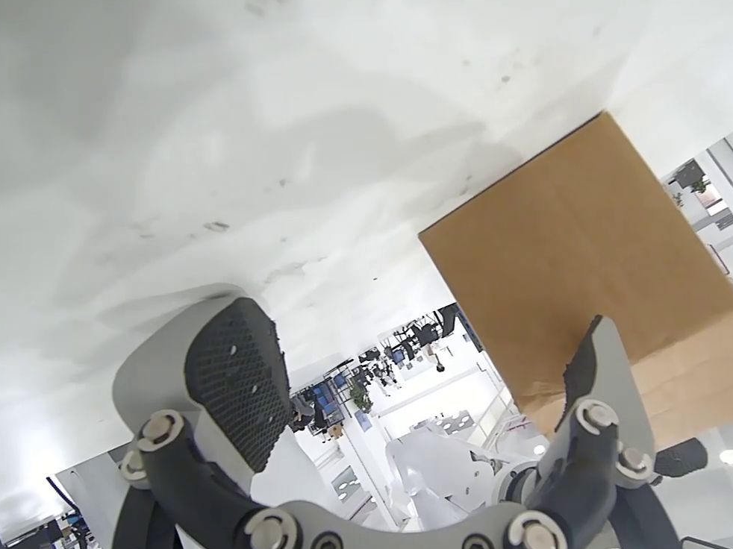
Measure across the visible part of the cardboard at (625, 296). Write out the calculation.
Actual size ≈ 7.9 cm
Opposite edges: (502, 377), (703, 245)
Size in pixels = sqrt((703 - 502)^2 + (377 - 245)^2) = 240 px
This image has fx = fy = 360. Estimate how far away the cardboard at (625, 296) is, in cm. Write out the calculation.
Depth = focal length * actual size / size in pixels = 360 * 7.9 / 240 = 11.8 cm
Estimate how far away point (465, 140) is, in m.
0.09
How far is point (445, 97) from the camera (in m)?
0.07
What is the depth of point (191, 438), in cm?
7.4
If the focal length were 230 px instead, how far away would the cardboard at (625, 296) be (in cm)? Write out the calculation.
Depth = focal length * actual size / size in pixels = 230 * 7.9 / 240 = 7.6 cm
